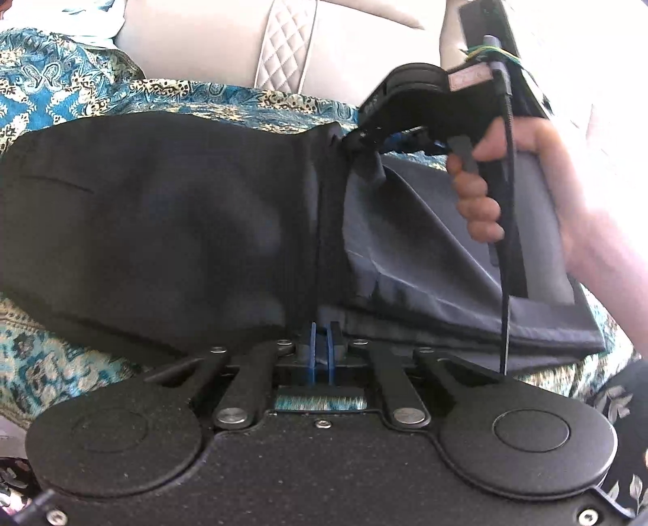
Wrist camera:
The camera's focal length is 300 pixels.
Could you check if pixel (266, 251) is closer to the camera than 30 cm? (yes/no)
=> Yes.
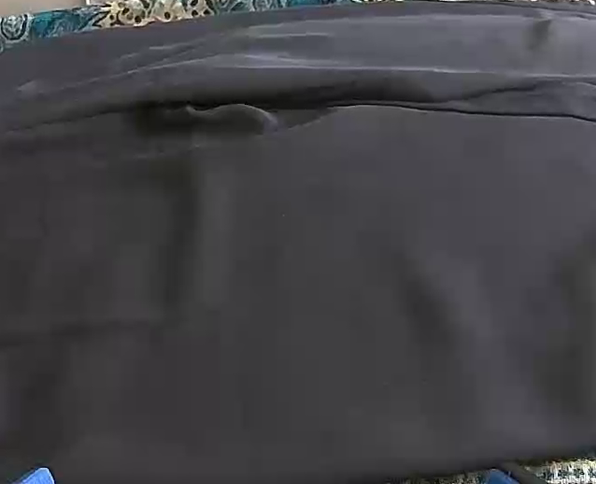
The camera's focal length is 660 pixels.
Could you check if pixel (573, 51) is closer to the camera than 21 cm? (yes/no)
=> No.
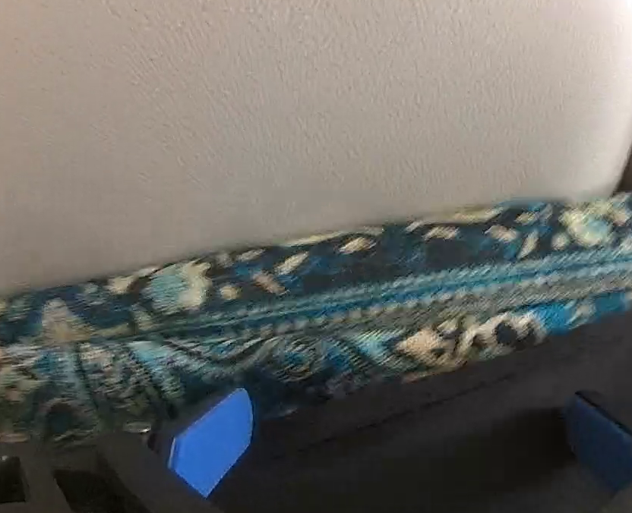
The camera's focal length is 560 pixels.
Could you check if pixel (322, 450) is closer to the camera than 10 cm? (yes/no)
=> No.
